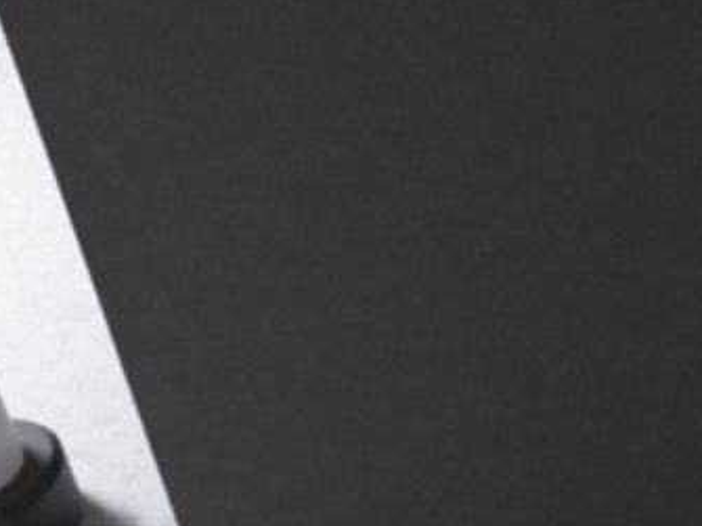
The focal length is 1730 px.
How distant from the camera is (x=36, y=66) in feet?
1.33

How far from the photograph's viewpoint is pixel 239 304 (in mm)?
413

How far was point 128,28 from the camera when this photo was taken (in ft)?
1.24

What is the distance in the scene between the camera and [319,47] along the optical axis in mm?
349

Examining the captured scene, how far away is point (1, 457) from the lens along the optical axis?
67.0 centimetres
